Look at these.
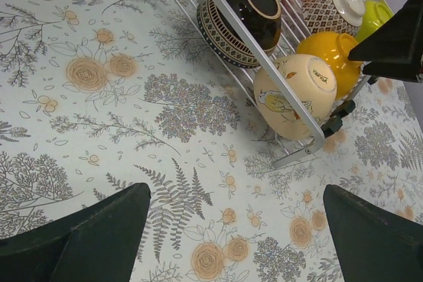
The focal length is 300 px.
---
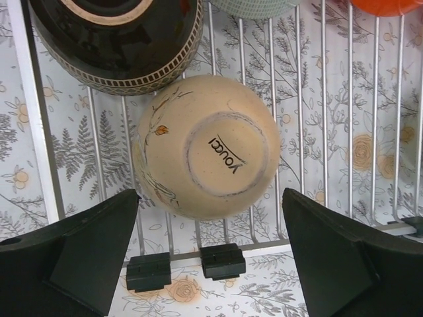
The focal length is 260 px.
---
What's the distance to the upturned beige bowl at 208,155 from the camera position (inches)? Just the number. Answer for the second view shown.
5.7
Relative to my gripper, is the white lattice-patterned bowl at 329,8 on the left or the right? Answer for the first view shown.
right
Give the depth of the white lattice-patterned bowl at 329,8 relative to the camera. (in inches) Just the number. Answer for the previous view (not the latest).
18.6
